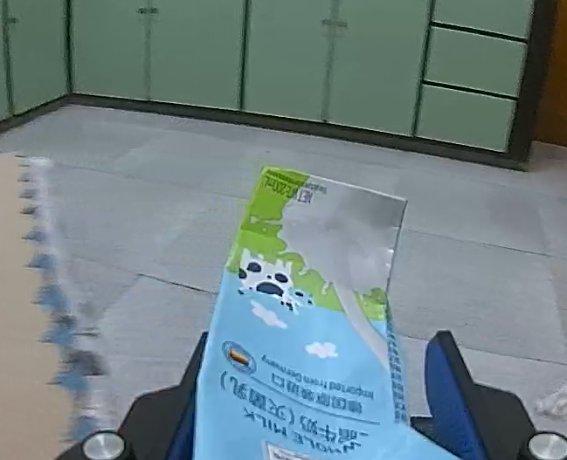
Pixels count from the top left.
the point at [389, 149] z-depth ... 2089 millimeters
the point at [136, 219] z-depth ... 1468 millimeters
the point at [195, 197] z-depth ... 1612 millimeters
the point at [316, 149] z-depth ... 2043 millimeters
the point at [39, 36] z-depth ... 2157 millimeters
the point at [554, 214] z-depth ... 1653 millimeters
